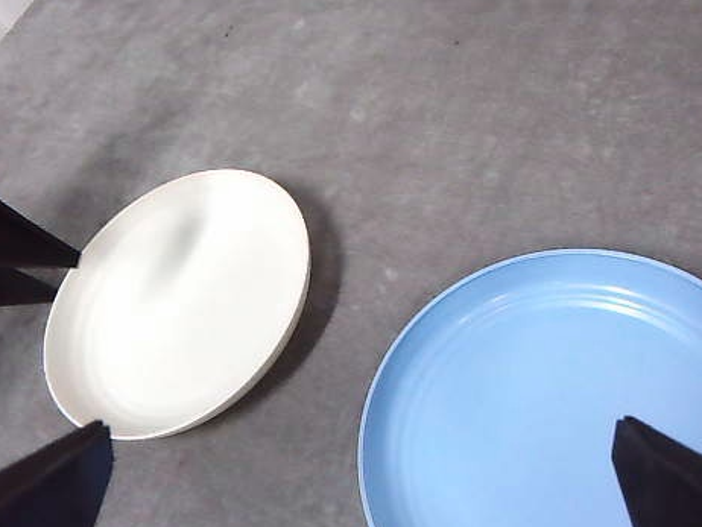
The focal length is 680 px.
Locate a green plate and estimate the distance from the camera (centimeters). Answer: This photo doesn't show any green plate.
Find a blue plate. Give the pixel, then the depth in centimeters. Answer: (x=588, y=438), 32.6 cm
